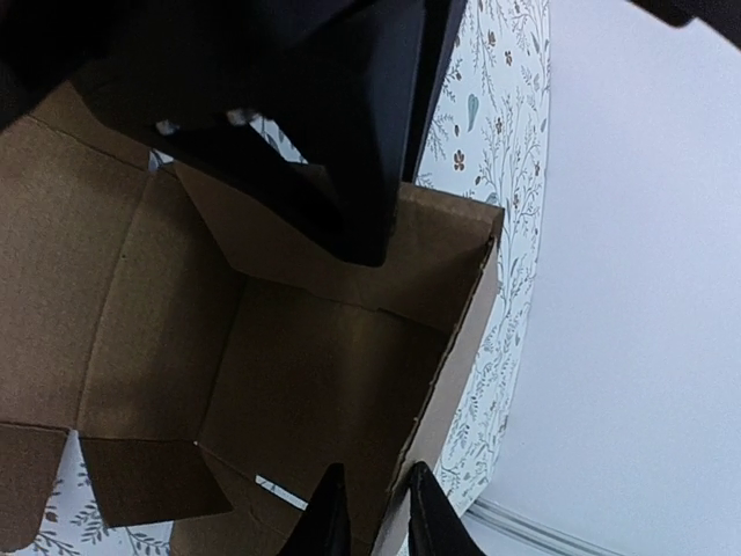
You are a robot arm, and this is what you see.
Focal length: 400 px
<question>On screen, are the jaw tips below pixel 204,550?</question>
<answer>No.</answer>
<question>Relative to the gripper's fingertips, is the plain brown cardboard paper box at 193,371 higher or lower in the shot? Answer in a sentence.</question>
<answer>The plain brown cardboard paper box at 193,371 is higher in the shot.</answer>
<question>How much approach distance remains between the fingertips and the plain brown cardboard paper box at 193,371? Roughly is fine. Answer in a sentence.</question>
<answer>The remaining forward travel before the fingers are even with the plain brown cardboard paper box at 193,371 is 0.06 m.</answer>
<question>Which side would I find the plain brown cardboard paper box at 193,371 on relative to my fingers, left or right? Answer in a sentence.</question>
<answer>To bring the tool in line with the plain brown cardboard paper box at 193,371, nudge it left.</answer>
